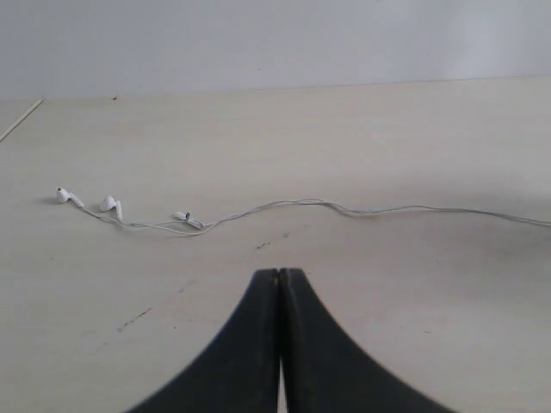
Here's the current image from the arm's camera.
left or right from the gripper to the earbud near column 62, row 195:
Left.
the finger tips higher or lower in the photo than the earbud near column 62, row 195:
Lower.
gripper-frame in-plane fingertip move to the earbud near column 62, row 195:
Left by 23.3 centimeters; down by 10.0 centimeters.
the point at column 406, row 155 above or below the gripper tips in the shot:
Above.
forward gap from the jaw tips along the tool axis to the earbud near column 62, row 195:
33.3 centimeters.
